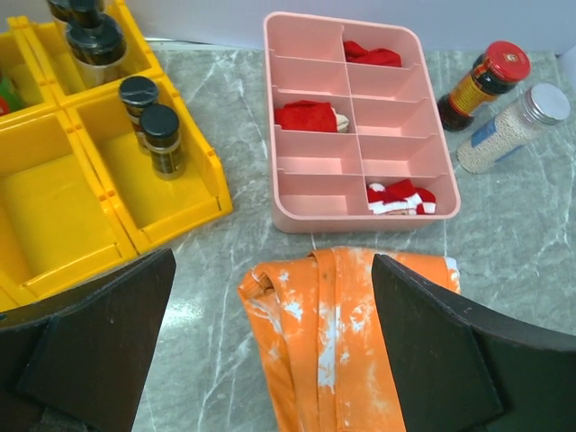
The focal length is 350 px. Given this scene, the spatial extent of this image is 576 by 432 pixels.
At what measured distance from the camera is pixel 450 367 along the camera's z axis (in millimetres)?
78

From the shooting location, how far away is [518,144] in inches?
18.98

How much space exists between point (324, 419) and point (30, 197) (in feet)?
1.38

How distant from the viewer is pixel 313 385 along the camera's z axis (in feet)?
1.22

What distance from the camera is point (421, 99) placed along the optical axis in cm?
49.7

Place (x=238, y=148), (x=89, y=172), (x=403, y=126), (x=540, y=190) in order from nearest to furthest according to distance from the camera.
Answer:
(x=89, y=172) → (x=238, y=148) → (x=403, y=126) → (x=540, y=190)

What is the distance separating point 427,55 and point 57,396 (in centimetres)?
72.6

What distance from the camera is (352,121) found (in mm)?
470

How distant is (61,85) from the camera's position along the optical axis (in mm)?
393

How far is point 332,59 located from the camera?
531mm

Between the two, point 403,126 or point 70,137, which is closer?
point 70,137

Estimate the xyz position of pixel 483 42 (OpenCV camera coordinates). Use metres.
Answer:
(0.371, -0.330, 0.655)

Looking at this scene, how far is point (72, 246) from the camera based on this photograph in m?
0.41

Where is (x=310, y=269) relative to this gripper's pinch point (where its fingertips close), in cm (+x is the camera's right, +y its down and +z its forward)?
(3.4, 4.2, 25.9)

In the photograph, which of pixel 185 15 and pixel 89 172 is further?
pixel 185 15

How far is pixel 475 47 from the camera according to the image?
0.67m

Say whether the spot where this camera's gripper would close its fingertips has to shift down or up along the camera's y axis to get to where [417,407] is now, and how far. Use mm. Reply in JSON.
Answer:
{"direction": "down", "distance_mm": 35}

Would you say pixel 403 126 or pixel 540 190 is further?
pixel 540 190

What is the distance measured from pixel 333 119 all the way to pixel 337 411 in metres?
0.35

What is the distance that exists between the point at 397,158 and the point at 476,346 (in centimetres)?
49.5

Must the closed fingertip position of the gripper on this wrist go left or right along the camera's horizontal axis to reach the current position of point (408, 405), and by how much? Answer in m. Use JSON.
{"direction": "right", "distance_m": 0.042}

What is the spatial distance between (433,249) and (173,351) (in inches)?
14.58

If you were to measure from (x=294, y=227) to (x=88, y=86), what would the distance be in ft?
1.00

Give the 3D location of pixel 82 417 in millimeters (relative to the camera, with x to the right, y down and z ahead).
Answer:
(-50, 49, 85)

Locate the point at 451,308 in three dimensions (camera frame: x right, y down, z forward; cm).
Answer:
(4.1, 2.3, 8.8)

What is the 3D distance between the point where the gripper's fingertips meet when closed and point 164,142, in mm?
277

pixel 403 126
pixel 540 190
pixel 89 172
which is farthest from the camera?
pixel 540 190
